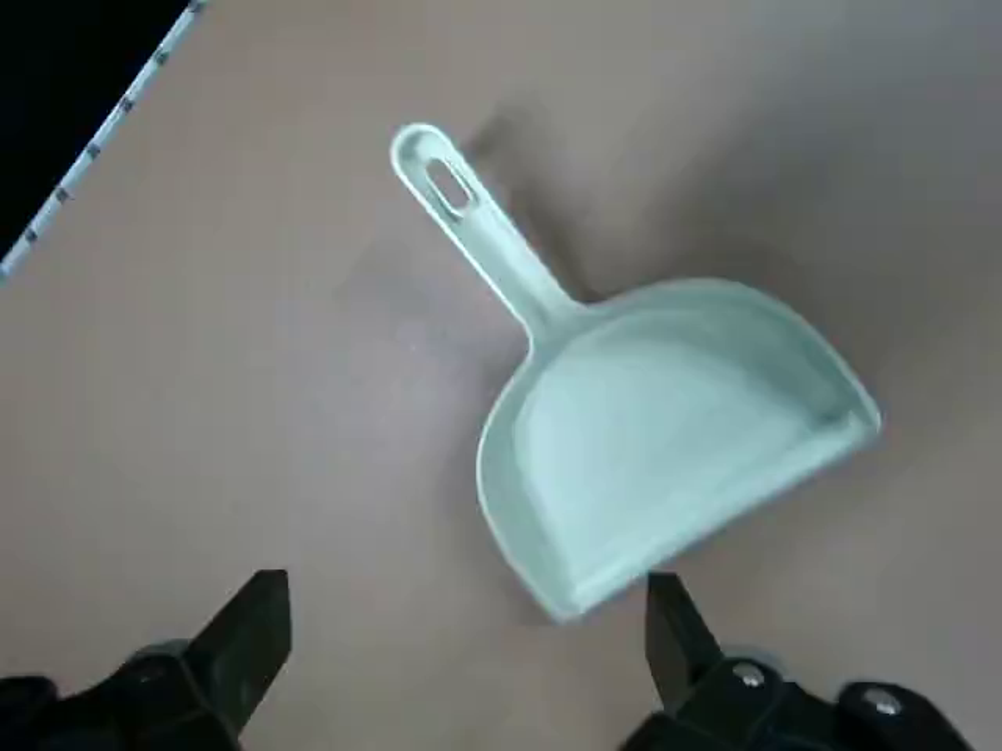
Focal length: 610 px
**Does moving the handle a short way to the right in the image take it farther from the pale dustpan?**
No

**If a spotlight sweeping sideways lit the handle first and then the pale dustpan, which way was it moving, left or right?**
Right

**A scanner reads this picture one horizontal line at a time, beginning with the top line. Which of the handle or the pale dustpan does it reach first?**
The handle

